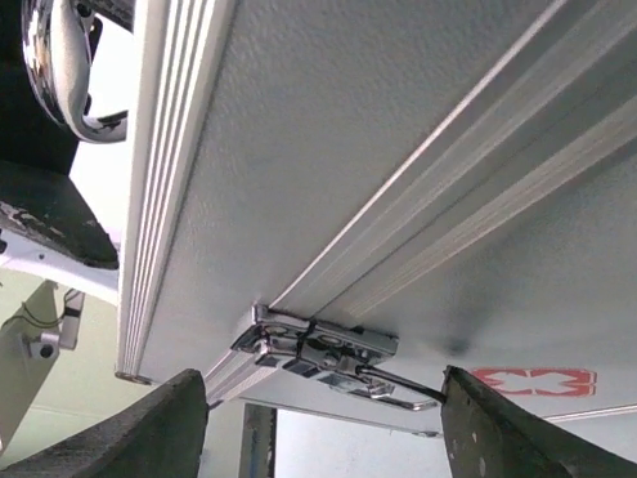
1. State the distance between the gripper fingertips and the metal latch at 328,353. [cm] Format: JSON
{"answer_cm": 1.1}
